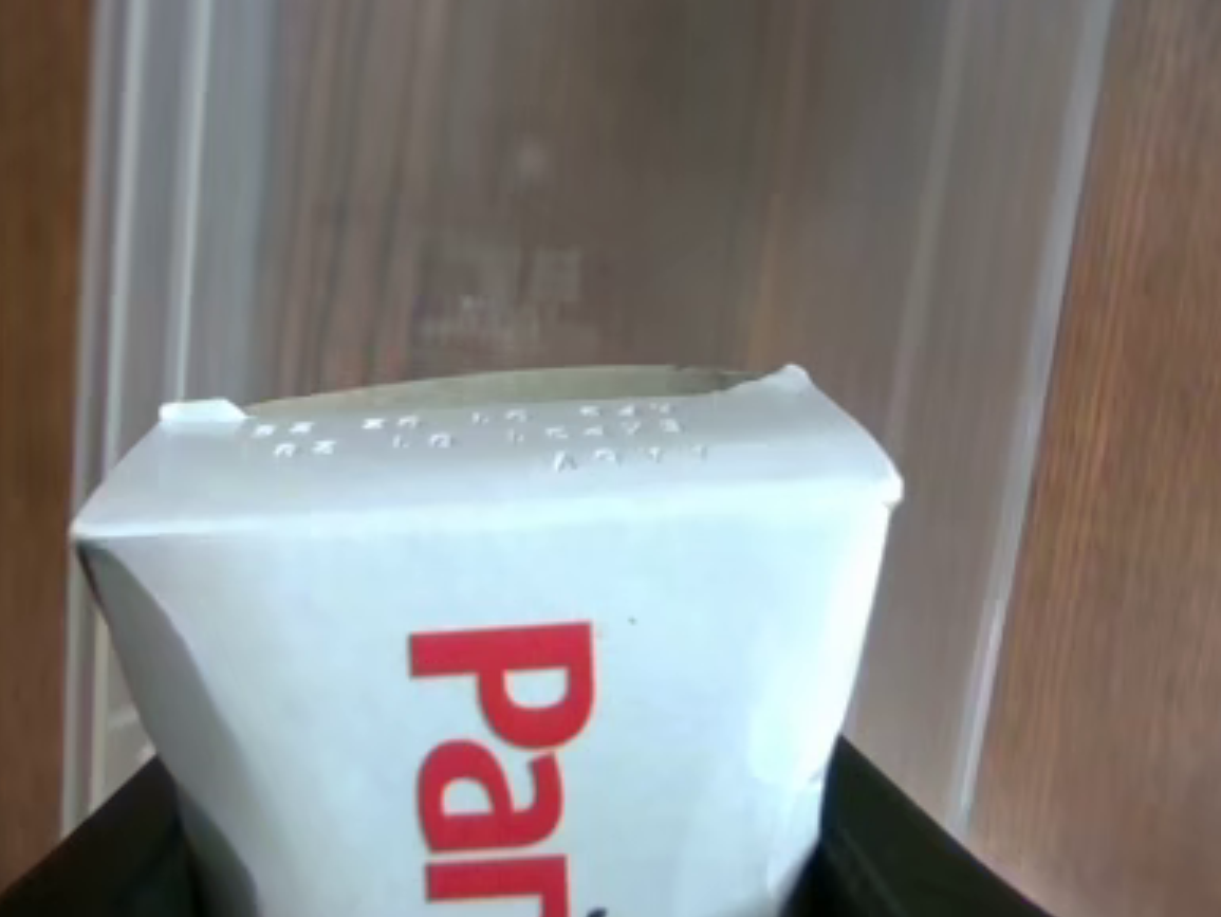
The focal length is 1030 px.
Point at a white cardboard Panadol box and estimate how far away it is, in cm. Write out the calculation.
Position in the image: (489, 594)
Opposite edges: (118, 648), (857, 648)
Apparent size = 857 - 118 = 739 px
Physical size ≈ 4.9 cm
Depth = focal length × physical size / apparent size = 1030 × 4.9 / 739 = 6.8 cm
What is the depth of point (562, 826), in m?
0.066
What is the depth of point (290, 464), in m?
0.071
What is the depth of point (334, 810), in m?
0.066
